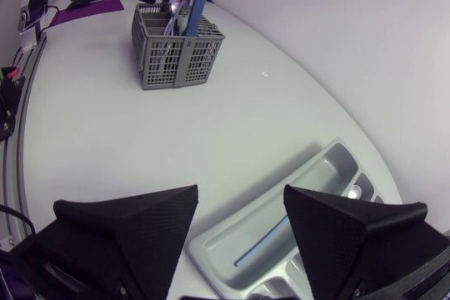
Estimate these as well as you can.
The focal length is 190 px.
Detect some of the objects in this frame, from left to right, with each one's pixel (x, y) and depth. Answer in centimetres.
1. gray cutlery basket: [162, 61]; 29.3 cm
2. gray cutlery tray: [252, 253]; 22.0 cm
3. metal spoon: [355, 192]; 34.1 cm

